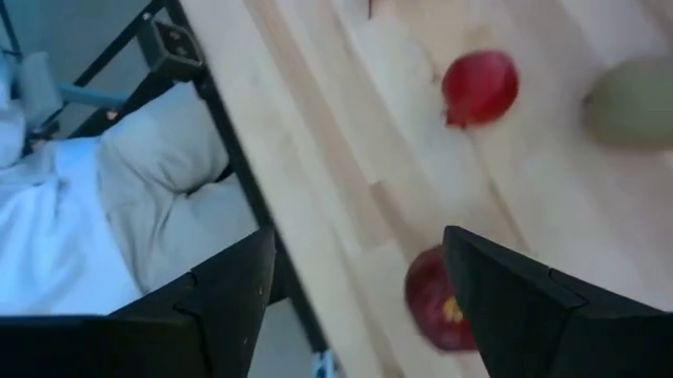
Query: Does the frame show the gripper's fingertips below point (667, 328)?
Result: No
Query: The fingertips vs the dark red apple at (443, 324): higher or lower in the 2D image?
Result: Higher
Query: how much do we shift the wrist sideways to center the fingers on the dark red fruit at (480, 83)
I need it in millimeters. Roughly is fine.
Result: 78 mm right
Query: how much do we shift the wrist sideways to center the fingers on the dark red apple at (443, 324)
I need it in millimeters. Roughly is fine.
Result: 50 mm right
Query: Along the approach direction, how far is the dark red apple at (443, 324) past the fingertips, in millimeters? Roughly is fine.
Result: About 54 mm
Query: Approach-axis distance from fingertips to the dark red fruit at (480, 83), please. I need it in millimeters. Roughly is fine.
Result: About 121 mm
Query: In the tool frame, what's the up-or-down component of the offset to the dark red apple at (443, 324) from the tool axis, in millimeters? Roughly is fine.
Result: 83 mm down
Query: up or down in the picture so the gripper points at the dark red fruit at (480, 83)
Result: Up
